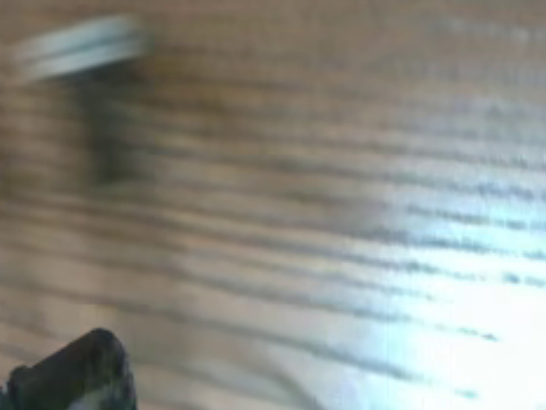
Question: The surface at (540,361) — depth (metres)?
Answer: approximately 0.167 metres

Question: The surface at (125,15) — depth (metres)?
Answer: approximately 0.188 metres

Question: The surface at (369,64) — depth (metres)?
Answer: approximately 0.162 metres

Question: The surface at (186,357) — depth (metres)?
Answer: approximately 0.216 metres

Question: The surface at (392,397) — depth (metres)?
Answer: approximately 0.189 metres

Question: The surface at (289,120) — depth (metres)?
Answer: approximately 0.177 metres

